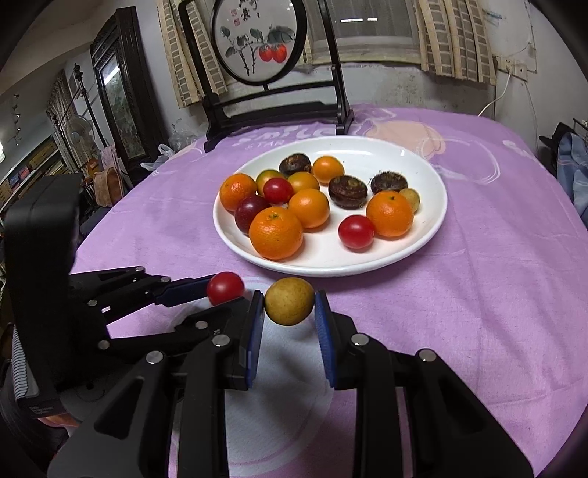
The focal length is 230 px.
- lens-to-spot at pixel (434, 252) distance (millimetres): 173
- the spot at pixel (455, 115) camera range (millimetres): 370
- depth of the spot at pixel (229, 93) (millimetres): 1057
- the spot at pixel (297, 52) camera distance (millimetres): 316
